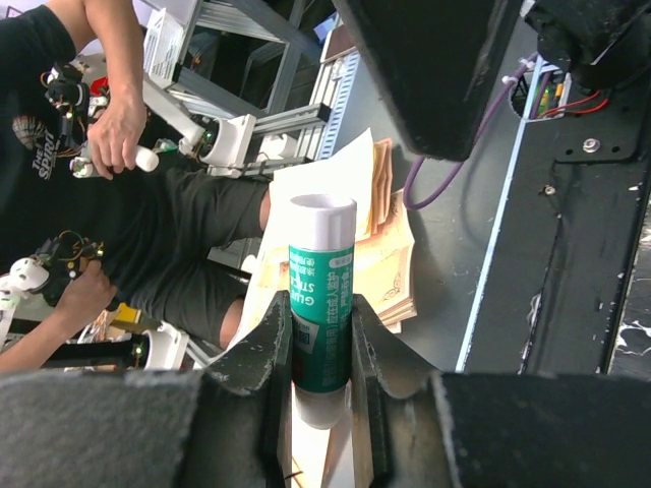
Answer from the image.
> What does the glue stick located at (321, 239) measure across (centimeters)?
To fit around the glue stick located at (321, 239), the fingers should spread 1.7 cm.
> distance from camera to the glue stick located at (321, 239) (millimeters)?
The glue stick located at (321, 239) is at a depth of 105 mm.
